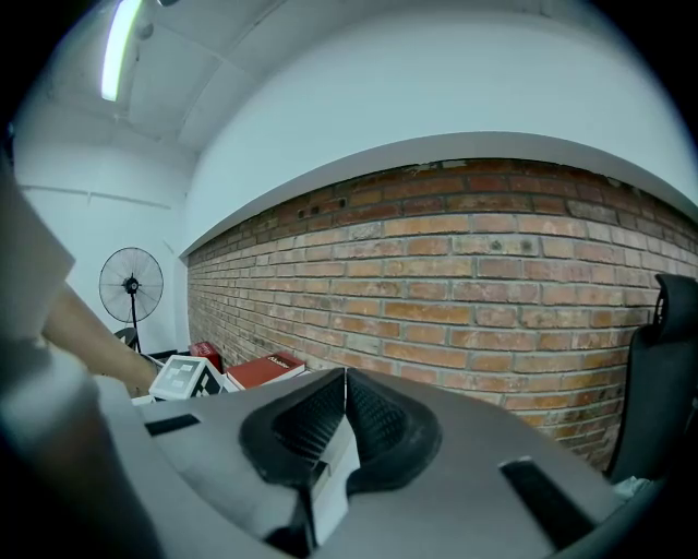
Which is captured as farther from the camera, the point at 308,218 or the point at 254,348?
the point at 254,348

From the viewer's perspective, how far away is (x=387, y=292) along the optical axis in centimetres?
45.2

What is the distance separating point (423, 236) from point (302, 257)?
0.428 meters

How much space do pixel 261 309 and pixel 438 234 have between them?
0.787 meters

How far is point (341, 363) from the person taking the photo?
514 mm

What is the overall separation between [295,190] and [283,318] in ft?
1.647

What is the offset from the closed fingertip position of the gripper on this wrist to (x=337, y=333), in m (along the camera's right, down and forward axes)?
(-0.032, 0.119, 0.419)

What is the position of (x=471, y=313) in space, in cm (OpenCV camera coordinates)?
(29.8, 8.0, 34.5)

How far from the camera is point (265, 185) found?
0.527 m

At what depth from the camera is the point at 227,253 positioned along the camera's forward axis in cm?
96.0

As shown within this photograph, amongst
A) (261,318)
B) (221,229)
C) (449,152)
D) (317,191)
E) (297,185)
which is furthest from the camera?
(221,229)

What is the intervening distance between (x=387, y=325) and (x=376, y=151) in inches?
18.07

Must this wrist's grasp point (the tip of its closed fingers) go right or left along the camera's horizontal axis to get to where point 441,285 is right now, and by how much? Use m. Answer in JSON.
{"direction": "right", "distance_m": 0.238}

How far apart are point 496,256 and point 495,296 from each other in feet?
0.320

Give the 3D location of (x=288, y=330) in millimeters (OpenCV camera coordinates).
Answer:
(-250, 201, 637)

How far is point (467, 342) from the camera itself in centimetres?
34.5

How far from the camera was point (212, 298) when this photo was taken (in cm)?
109.8

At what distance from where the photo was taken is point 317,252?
57.5 cm

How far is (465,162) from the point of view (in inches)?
13.49

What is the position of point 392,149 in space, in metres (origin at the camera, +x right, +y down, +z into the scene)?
(0.102, -0.317, 0.327)

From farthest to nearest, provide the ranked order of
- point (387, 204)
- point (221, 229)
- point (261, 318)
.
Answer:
point (221, 229) → point (261, 318) → point (387, 204)

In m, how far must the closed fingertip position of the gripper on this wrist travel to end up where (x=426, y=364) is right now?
0.393

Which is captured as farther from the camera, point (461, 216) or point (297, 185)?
point (297, 185)

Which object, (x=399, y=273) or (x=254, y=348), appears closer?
(x=399, y=273)

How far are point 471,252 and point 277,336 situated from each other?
76.3cm

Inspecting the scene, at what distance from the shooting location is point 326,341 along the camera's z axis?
545 millimetres

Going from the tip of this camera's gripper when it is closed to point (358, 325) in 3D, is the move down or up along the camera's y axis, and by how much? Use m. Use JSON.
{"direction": "down", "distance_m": 0.084}
